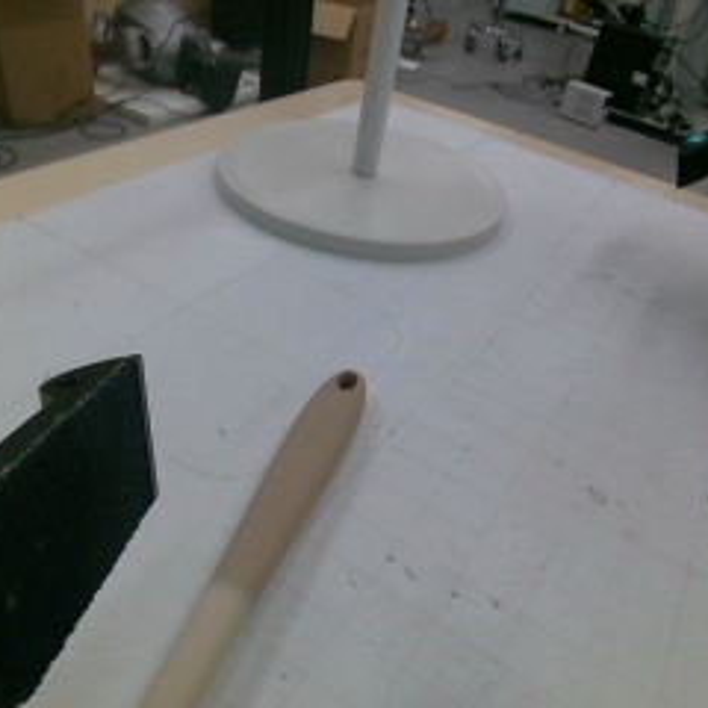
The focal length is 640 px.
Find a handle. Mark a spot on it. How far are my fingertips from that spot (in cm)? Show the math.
Where the fingertips would meet: pixel (427, 390), depth ≈ 11.2 cm
Handle: pixel (281, 500), depth ≈ 22.0 cm
Ahead = object depth − fingertip depth = 22.0 − 11.2 = 10.8 cm
Right of the fingertips ≈ -4.0 cm
Down from the fingertips ≈ 4.4 cm
Straight-line distance = √(ahead² + right² + down²) = √(10.8² + (-4.0)² + 4.4²) = 12.3 cm
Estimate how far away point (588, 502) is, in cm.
25.5
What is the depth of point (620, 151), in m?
2.869
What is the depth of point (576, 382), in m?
0.320
